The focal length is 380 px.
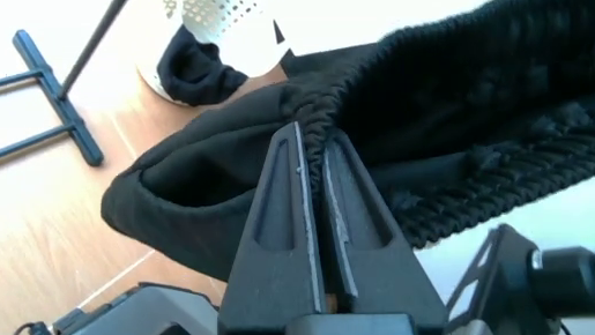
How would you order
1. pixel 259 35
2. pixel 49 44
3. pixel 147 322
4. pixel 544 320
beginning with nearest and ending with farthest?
pixel 544 320
pixel 147 322
pixel 49 44
pixel 259 35

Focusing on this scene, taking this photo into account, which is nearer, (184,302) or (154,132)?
(184,302)

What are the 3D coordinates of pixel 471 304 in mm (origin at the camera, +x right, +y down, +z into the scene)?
(201, 158, 449)

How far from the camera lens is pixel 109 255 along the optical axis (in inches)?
37.81

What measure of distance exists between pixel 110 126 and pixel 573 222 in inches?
57.72

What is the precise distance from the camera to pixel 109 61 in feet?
3.605

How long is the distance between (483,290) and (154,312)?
0.623m

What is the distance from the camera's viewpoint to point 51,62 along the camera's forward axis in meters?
0.978

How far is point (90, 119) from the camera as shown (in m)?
1.012

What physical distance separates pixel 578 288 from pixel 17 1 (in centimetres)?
134.5

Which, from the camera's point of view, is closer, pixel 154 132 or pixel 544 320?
pixel 544 320

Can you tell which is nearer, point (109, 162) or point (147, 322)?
point (147, 322)

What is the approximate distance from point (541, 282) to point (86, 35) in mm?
1236

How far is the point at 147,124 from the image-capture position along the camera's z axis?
1.131 meters

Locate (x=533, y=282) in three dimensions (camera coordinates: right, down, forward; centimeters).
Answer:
(32.3, 15.7, 53.4)

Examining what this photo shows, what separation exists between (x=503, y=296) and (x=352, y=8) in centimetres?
120.2

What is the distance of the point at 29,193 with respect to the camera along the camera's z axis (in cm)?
86.9

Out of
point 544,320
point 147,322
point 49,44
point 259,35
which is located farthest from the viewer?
point 259,35

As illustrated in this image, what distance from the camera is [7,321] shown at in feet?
2.578

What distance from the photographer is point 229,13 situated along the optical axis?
1263mm

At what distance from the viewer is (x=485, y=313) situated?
0.435 meters

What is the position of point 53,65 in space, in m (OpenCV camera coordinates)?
(-0.663, -0.279, 0.981)

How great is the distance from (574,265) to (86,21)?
1.284 metres
